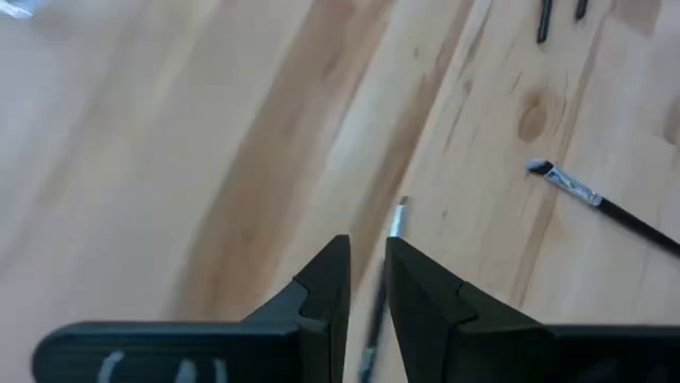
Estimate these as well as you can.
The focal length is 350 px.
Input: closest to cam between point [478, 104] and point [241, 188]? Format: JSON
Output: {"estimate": "point [241, 188]"}
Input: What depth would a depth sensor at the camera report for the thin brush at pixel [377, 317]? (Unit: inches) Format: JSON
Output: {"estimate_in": 7.2}
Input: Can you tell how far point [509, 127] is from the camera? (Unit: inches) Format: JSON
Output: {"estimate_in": 8.4}
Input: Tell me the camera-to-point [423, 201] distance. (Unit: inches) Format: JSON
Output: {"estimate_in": 7.7}
